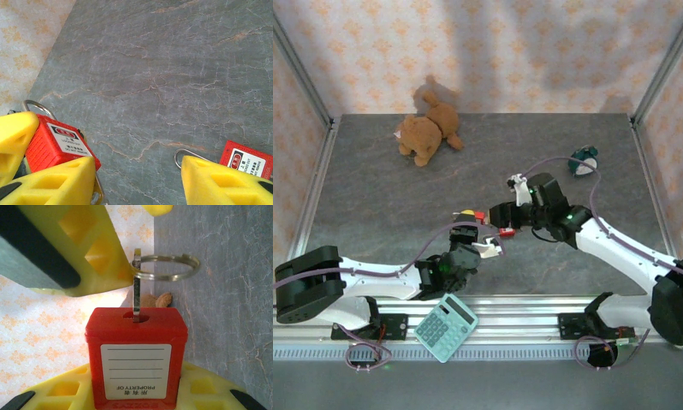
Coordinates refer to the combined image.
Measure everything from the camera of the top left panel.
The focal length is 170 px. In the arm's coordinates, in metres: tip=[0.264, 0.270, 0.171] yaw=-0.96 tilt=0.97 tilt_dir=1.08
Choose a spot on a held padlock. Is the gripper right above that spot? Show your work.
Held padlock: at (59, 143)
Spot straight below the gripper: (205, 164)
Gap right in the picture ≈ -0.041 m
Gap up in the picture ≈ 0.011 m
Picture right, in the arm's axes = (cos(yaw), sin(yaw)) = (cos(-0.96), sin(-0.96)) = (0.574, -0.819)
Picture up, in the arm's axes = (-sin(yaw), cos(yaw)) = (0.819, 0.574)
Move = gap right × picture right + gap up × picture up = -0.041 × (0.574, -0.819) + 0.011 × (0.819, 0.574) = (-0.015, 0.040) m
Target = tip + move = (0.264, 0.270) + (-0.015, 0.040) = (0.249, 0.310) m
Distance to move = √((-0.015)² + 0.040²) = 0.043 m
Lined up (within 0.02 m)? 0.043 ≥ 0.02, so no
